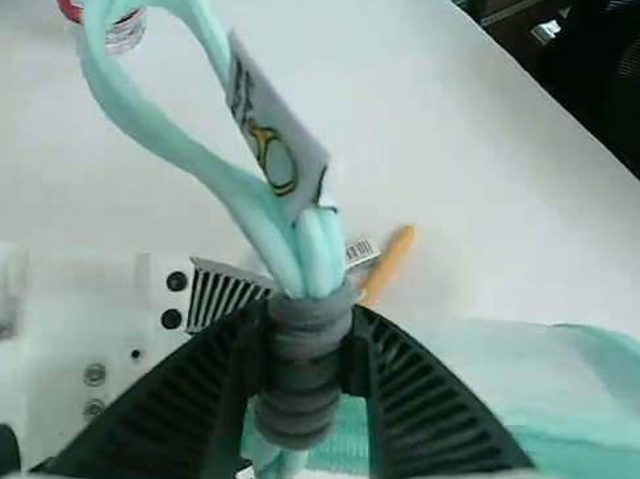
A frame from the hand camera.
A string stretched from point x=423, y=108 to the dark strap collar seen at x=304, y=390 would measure 41.2 centimeters.
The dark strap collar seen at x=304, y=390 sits 12.9 centimeters from the camera.
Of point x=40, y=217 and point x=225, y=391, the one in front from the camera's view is point x=225, y=391.
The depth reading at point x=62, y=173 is 41.4 centimeters.
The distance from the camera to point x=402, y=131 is 48.8 centimeters.
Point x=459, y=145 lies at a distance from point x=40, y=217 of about 32.3 centimeters.
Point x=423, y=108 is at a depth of 50.4 centimeters.
